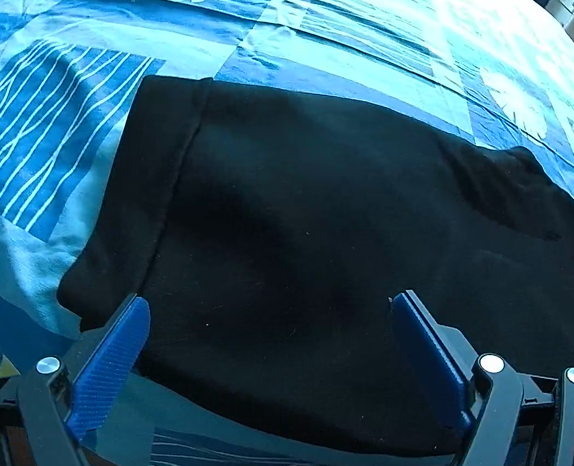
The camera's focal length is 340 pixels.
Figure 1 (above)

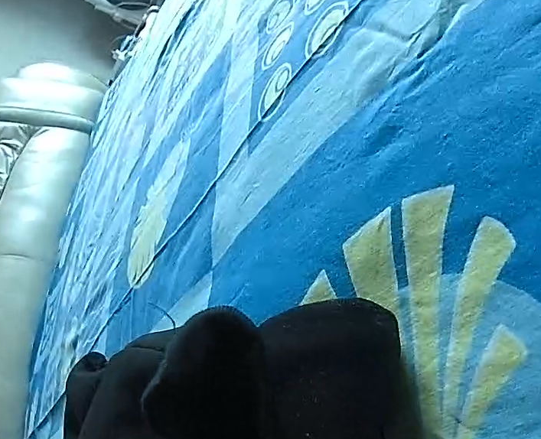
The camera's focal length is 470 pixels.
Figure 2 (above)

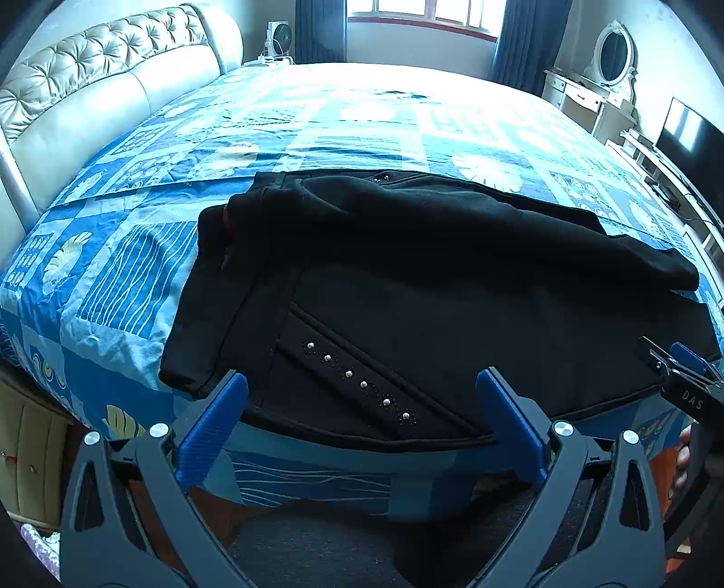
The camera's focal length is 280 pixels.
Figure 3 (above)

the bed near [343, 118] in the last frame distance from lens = 49.7 cm
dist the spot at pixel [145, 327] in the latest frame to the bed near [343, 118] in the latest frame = 51.9 cm
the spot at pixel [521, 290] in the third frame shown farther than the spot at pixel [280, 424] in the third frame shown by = 6.6 cm
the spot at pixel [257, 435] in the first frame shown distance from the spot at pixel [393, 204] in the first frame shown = 14.7 cm
